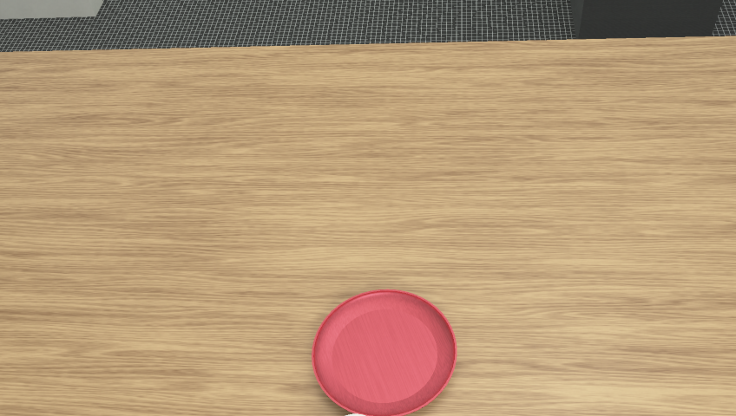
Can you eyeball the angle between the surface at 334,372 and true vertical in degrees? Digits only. 83
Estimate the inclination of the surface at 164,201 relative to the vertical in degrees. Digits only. 90
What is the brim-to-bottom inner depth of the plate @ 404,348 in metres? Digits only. 0.01
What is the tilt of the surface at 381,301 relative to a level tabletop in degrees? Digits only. 18
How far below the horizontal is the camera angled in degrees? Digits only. 49
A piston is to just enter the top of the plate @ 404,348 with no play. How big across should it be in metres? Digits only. 0.15
